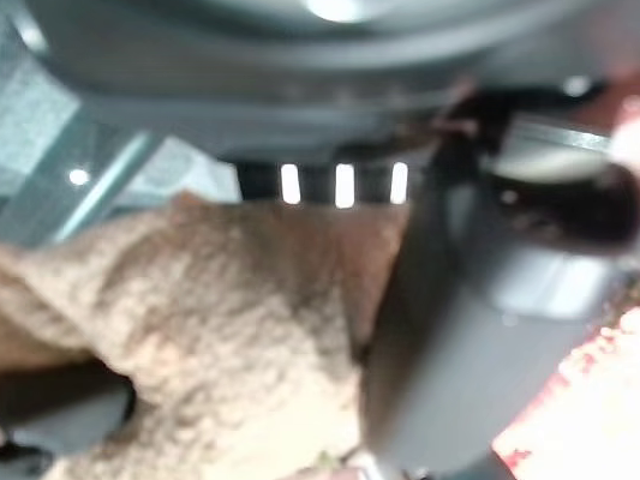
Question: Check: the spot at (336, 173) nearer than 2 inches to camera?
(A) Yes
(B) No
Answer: B

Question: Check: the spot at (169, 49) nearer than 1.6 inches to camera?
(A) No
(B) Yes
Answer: A

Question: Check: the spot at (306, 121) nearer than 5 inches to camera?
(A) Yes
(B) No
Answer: A

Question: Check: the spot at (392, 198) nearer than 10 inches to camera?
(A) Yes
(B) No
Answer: A

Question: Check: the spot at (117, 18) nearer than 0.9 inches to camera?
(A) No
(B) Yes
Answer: A

